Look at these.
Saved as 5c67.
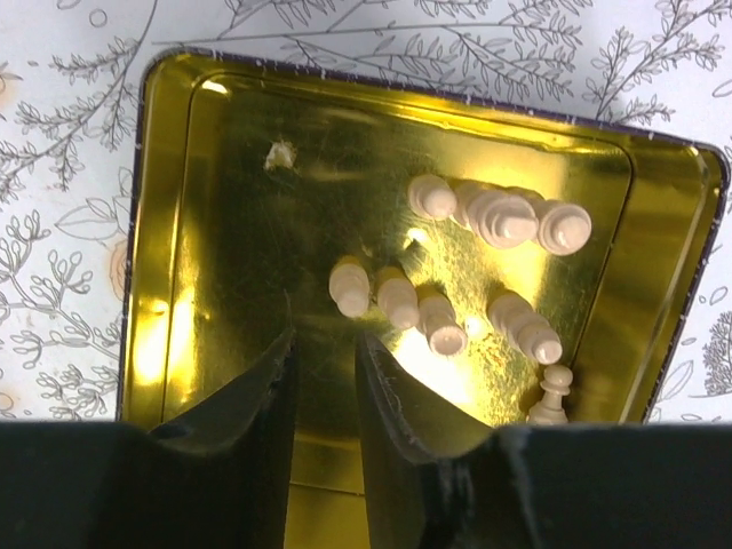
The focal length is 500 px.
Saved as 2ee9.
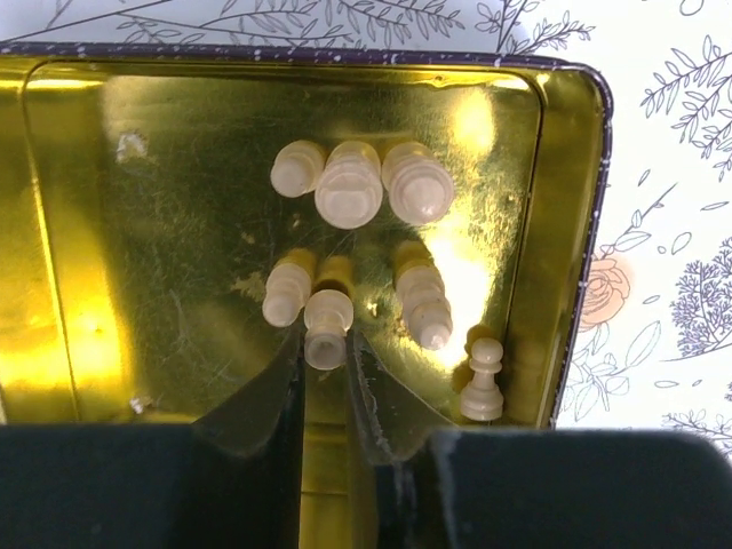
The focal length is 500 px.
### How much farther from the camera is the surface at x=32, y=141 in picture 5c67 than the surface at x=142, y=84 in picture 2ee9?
0.028m

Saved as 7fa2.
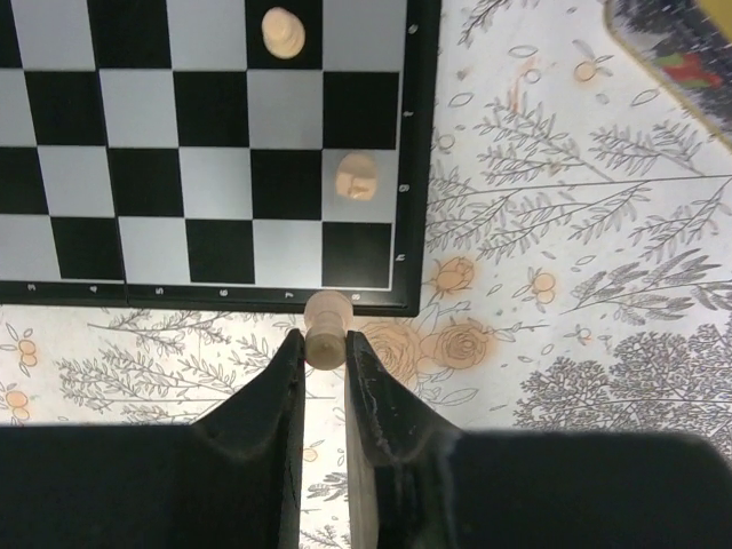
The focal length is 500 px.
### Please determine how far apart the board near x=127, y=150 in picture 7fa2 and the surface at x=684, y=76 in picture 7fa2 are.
Approximately 0.231m

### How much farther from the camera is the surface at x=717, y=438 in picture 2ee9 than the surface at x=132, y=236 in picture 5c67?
0.065m

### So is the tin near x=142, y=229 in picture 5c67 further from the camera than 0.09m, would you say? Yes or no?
Yes

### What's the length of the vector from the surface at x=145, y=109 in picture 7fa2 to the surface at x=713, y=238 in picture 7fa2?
Approximately 0.268m

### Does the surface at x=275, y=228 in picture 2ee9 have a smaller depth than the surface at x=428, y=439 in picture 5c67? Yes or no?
No

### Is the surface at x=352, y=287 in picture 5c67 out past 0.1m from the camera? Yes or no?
Yes

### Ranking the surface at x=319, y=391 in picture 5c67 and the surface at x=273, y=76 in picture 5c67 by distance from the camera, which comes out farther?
The surface at x=319, y=391 in picture 5c67

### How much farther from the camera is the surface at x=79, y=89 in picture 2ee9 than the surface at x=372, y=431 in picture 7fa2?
0.080m

